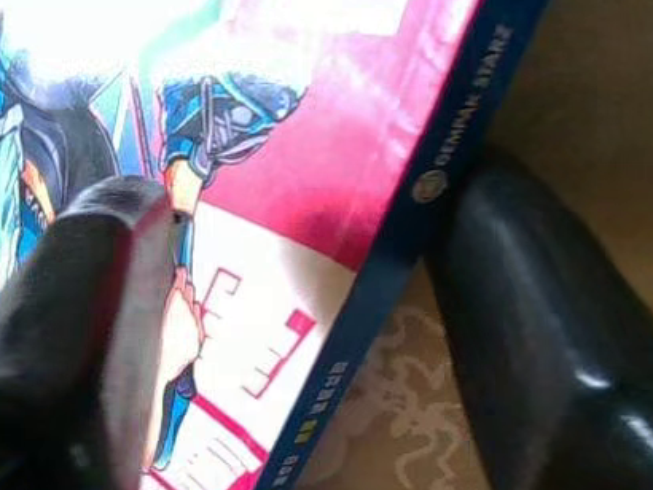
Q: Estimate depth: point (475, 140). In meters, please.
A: 0.081
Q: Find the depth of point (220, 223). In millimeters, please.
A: 111
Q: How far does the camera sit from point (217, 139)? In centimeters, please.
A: 10.8
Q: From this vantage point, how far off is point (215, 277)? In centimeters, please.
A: 11.5
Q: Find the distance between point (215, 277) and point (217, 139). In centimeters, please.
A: 2.5
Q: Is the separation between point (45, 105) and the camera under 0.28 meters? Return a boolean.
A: true
